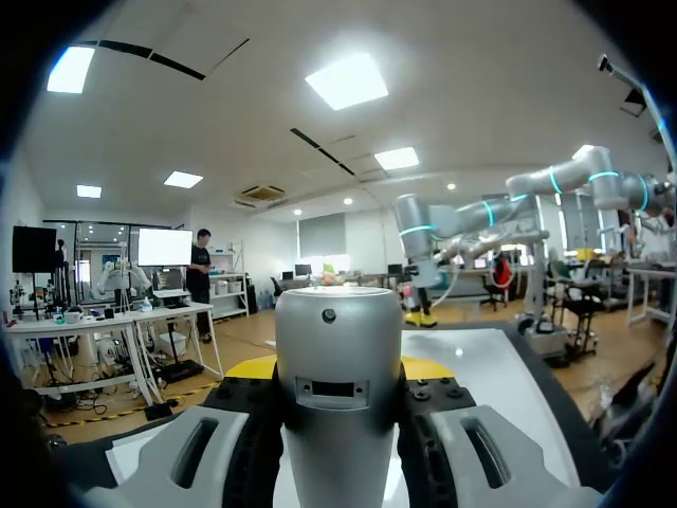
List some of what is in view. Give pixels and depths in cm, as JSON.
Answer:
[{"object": "silver cylindrical probe", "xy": [339, 382], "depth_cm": 7.0}]

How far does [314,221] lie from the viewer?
5.75 metres

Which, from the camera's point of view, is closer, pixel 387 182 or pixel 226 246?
pixel 387 182

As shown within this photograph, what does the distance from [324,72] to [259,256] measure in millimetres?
4676

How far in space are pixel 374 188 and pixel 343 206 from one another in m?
1.18

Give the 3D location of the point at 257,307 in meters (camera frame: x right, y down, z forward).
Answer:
(-2.112, 1.122, 5.154)

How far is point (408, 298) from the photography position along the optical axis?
66.8cm

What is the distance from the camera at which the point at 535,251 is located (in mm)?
1638

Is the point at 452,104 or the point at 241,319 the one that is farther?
the point at 241,319

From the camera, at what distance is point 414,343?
0.64 metres

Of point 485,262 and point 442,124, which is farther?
point 485,262

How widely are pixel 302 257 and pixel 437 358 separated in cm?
552.6

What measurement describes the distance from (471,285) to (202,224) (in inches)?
198.61

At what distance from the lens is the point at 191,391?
4.569 ft

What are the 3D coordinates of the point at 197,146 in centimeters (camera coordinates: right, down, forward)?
(-187.4, -147.7, 214.0)

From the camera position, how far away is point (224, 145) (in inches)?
90.83

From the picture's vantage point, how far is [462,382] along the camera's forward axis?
0.37 metres

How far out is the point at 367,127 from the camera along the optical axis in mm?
2356
